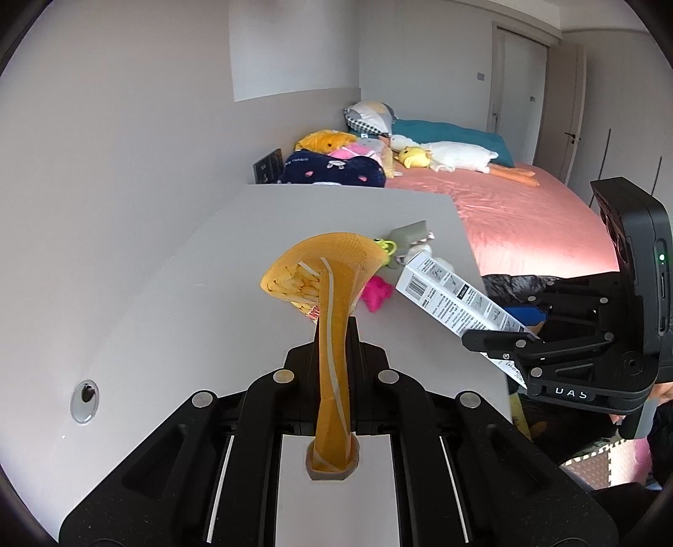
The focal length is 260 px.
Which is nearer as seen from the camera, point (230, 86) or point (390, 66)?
point (230, 86)

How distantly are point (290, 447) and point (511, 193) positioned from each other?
5.320ft

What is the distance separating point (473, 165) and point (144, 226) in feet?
5.849

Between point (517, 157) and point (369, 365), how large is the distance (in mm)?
4602

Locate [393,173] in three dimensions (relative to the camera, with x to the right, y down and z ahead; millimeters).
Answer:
(305, -542, 1375)

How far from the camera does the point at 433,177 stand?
137.1 centimetres

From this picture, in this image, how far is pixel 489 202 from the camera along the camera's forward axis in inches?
45.24

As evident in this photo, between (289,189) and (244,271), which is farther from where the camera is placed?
(289,189)

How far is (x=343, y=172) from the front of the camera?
657 millimetres

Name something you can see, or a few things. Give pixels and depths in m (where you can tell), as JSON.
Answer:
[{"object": "white table", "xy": [168, 303], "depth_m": 0.301}, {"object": "orange snack bag", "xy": [328, 269]}, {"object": "pink bed", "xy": [525, 222], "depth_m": 1.005}]

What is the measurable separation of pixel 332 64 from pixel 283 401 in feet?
5.541

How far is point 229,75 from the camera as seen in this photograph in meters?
0.421

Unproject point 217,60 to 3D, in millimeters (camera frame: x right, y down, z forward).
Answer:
(-253, -433, 364)

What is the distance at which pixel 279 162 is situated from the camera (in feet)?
2.427

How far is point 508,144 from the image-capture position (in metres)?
3.168

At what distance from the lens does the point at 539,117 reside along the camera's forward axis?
8.936ft

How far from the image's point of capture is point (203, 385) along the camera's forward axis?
0.713ft

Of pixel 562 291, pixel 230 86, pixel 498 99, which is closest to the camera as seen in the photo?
pixel 562 291
